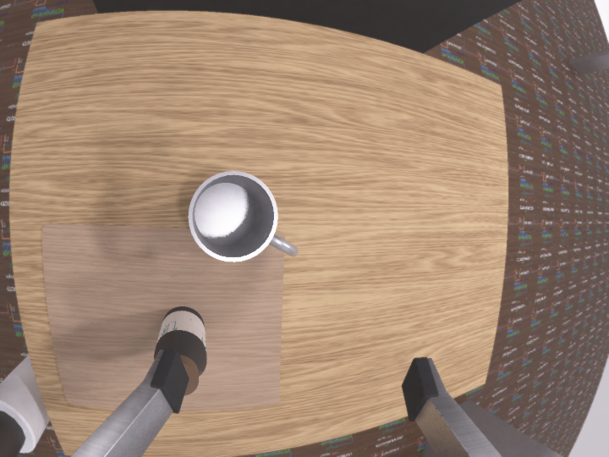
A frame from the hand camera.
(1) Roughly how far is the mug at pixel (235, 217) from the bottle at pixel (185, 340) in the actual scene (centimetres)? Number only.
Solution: 13.4
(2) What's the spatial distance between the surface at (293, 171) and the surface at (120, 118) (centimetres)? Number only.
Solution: 19.5
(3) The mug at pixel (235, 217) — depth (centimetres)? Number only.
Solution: 31.4
